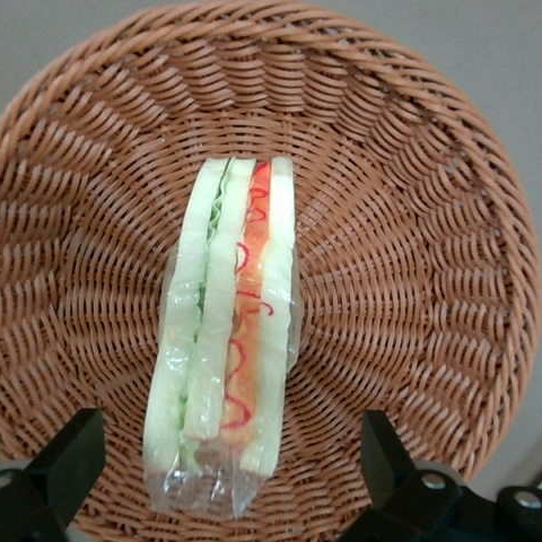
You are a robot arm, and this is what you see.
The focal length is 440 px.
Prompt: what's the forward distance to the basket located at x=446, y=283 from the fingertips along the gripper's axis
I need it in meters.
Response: 0.09 m

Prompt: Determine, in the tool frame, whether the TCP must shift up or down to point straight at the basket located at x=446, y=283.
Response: up

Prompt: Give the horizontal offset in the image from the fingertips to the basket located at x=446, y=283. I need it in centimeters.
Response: right by 11 cm

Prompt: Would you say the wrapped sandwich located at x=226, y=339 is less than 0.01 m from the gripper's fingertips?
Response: no

